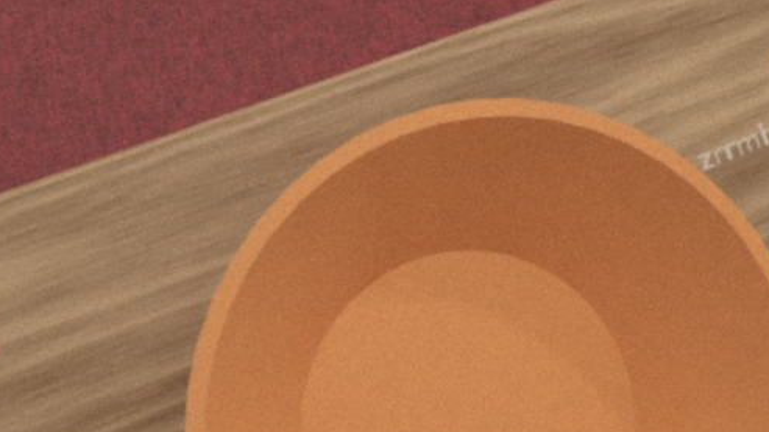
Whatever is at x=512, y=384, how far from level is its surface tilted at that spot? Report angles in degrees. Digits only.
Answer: 0
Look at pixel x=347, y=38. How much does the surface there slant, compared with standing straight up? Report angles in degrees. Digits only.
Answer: 90
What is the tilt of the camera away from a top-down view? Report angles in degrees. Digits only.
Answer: 17
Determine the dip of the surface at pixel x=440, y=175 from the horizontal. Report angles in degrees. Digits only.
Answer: 51
